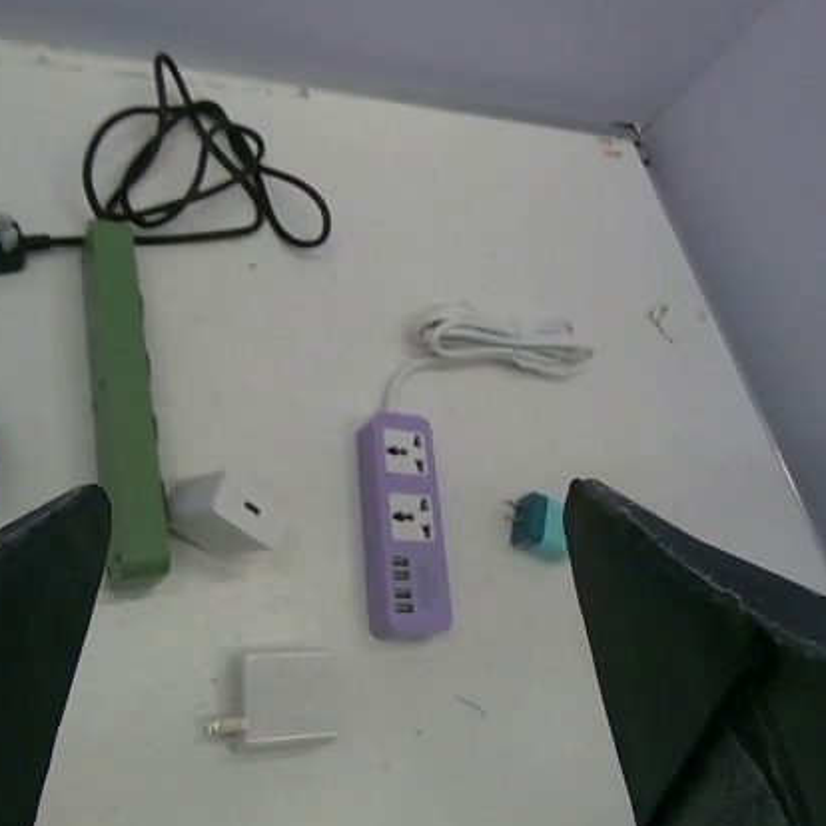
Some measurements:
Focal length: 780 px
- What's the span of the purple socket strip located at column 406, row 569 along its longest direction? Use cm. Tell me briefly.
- It comes to about 15.9 cm.
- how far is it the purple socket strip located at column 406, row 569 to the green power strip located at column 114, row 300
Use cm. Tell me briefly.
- Roughly 26.3 cm.
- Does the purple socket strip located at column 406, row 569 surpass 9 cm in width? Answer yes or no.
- No.
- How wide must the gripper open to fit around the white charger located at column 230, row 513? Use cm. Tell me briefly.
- Maybe 7.2 cm.
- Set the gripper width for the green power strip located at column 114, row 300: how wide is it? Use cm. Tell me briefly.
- Best guess: 3.4 cm.
